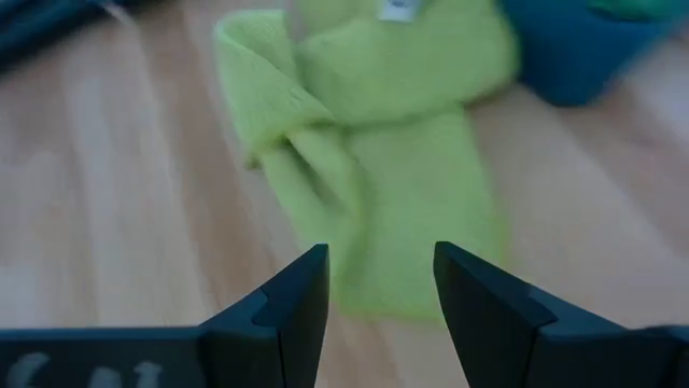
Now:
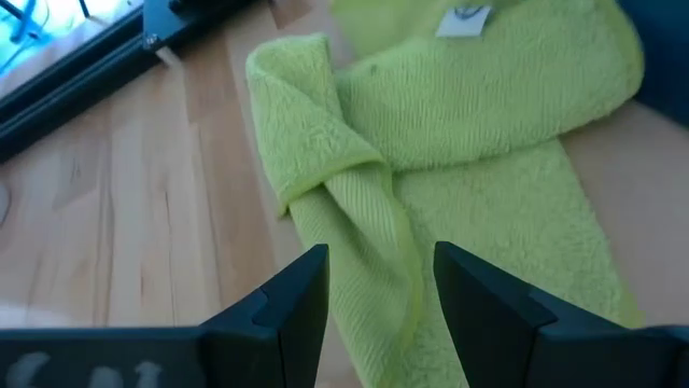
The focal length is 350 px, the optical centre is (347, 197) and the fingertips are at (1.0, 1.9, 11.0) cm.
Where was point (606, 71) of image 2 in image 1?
[497, 57]
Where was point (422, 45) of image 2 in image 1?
[366, 26]
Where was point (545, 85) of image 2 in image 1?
[455, 66]
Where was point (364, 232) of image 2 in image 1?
[321, 176]
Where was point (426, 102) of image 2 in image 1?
[369, 74]
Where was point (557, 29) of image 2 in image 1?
[465, 22]
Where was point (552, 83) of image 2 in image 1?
[460, 64]
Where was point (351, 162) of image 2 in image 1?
[310, 120]
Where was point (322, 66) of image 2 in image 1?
[282, 38]
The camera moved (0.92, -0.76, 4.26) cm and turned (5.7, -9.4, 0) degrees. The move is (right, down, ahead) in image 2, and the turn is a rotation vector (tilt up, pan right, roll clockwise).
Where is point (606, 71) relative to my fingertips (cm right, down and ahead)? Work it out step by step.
In image 1: (497, 57)
Lens distortion: small
Without the rotation = (497, 57) rotated by (-5.7, 9.4, 0) degrees = (564, 86)
Disparity in x = 564 - 606 = -42 px
Pixels from centre = 564 - 347 = 217 px
Depth = (focal length · move right - pixels from centre · move ahead) / disparity = (350 · 0.92 - 217 · 4.26) / (-42) = (322 - 924.42) / (-42) = -602.42 / (-42) = 14.3 cm
Right of the camera = (x - centre x) · depth / focal length = (606 - 347) · 14.3 / 350 = 10.6 cm
Down from the camera = (y - centre y) · depth / focal length = (71 - 197) · 14.3 / 350 = -5.1 cm
From the fingertips = (right, down, depth) - fingertips = (10.6, -5.1, 14.3) - (1.0, 1.9, 11.0) = (9.6, -7.0, 3.3) cm
Between the fingers? no
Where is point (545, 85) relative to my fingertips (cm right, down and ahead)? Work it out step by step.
In image 1: (455, 66)
Lens distortion: small
Without the rotation = (455, 66) rotated by (-5.7, 9.4, 0) degrees = (517, 97)
Disparity in x = 517 - 545 = -28 px
Pixels from centre = 517 - 347 = 170 px
Depth = (focal length · move right - pixels from centre · move ahead) / disparity = (350 · 0.92 - 170 · 4.26) / (-28) = (322 - 724.2) / (-28) = -402.2 / (-28) = 14.4 cm
Right of the camera = (x - centre x) · depth / focal length = (545 - 347) · 14.4 / 350 = 8.1 cm
Down from the camera = (y - centre y) · depth / focal length = (85 - 197) · 14.4 / 350 = -4.6 cm
From the fingertips = (right, down, depth) - fingertips = (8.1, -4.6, 14.4) - (1.0, 1.9, 11.0) = (7.1, -6.5, 3.4) cm
Between the fingers? no
